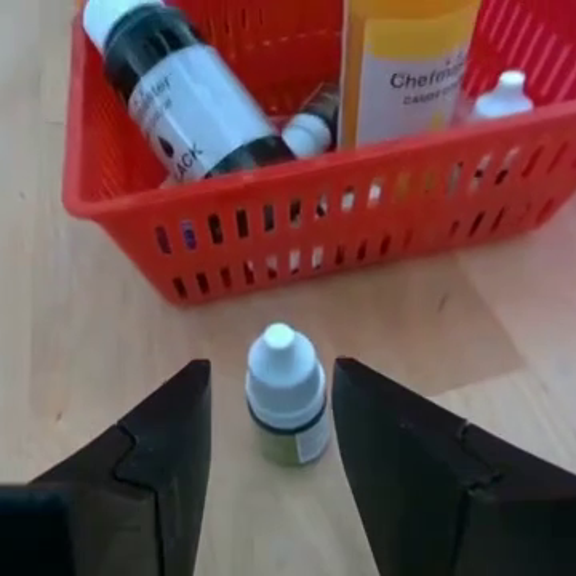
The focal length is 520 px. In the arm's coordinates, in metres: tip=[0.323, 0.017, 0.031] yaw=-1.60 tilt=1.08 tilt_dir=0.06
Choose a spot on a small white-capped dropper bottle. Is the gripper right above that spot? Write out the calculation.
Small white-capped dropper bottle: at (285, 397)
Going straight down, the gripper lands at: (271, 380)
Offset right in the picture ~ 0.002 m
Offset up in the picture ~ -0.004 m
Picture right, in the arm's axes = (cos(yaw), sin(yaw)) = (cos(-1.60), sin(-1.60)) = (-0.029, -1.000)
Picture up, in the arm's axes = (-sin(yaw), cos(yaw)) = (1.000, -0.029)
Move = offset right * picture right + offset up * picture up = 0.002 * (-0.029, -1.000) + (-0.004) * (1.000, -0.029) = (-0.004, -0.002) m
Goal = tip + move = (0.323, 0.017) + (-0.004, -0.002) = (0.319, 0.015) m
Length of the move = sqrt((-0.004)**2 + (-0.002)**2) = 0.004 m
Lined up (within 0.02 m)? 0.004 < 0.02, so yes
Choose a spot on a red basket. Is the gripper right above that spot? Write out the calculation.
Red basket: at (378, 176)
Going straight down, the gripper lands at: (271, 380)
Offset right in the picture ~ 0.030 m
Offset up in the picture ~ 0.046 m
Picture right, in the arm's axes = (cos(yaw), sin(yaw)) = (cos(-1.60), sin(-1.60)) = (-0.029, -1.000)
Picture up, in the arm's axes = (-sin(yaw), cos(yaw)) = (1.000, -0.029)
Move = offset right * picture right + offset up * picture up = 0.030 * (-0.029, -1.000) + 0.046 * (1.000, -0.029) = (0.045, -0.031) m
Goal = tip + move = (0.323, 0.017) + (0.045, -0.031) = (0.368, -0.014) m
Length of the move = sqrt(0.045**2 + (-0.031)**2) = 0.055 m
Lined up (within 0.02 m)? 0.055 >= 0.02, so no
